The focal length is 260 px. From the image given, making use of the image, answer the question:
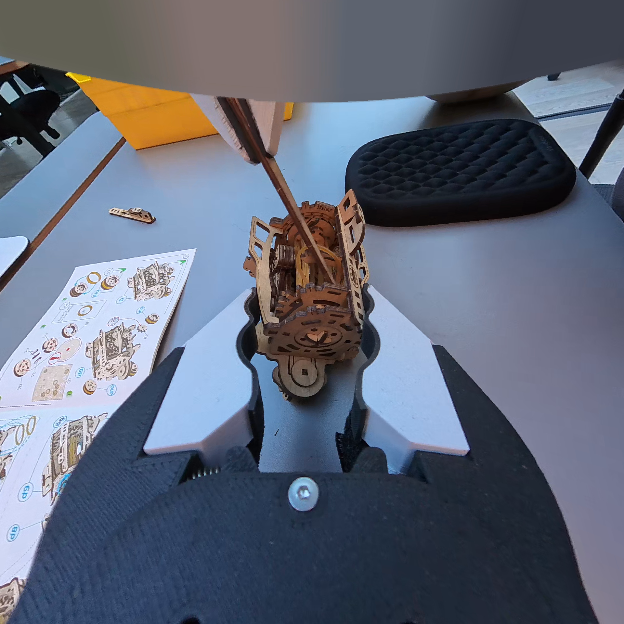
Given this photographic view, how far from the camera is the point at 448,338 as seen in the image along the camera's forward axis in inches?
6.69

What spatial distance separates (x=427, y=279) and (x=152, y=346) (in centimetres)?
21.6

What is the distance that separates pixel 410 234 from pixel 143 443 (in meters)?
0.226

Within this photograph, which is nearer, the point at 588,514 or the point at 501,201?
the point at 588,514

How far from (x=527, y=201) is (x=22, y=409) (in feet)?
1.376

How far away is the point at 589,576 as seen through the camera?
10.7 cm

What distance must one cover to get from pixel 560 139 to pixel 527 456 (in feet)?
6.525

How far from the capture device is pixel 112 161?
0.424 meters

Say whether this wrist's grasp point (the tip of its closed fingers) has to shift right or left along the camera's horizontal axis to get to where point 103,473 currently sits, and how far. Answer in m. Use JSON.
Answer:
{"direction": "left", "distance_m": 0.045}

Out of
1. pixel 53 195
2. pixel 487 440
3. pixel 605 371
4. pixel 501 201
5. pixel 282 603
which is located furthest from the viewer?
pixel 53 195

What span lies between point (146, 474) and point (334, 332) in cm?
8.7

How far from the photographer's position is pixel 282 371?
5.47 inches

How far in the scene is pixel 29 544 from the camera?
0.487ft

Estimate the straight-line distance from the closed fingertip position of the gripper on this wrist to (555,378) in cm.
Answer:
14.6

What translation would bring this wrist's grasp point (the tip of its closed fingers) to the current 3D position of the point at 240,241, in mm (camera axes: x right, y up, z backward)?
(-70, 56, -107)

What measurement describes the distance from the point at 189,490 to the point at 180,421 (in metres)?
0.021

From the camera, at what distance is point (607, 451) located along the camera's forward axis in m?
0.126

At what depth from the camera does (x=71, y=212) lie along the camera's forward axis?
358mm

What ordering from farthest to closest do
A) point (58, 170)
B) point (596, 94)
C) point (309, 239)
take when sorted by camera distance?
point (596, 94) → point (58, 170) → point (309, 239)

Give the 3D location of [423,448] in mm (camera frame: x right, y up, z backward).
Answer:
(26, -32, -62)

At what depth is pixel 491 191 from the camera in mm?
205

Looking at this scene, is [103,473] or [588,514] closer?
[103,473]

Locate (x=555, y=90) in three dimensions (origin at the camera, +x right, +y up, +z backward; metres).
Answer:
(1.499, 1.363, -1.612)

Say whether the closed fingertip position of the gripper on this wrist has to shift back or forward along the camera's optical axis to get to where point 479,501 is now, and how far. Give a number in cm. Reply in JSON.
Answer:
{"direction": "back", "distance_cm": 10.1}

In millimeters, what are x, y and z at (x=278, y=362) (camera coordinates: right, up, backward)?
(-18, -27, -140)

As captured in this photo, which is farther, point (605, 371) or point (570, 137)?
point (570, 137)

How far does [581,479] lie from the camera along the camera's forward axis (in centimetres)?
12.2
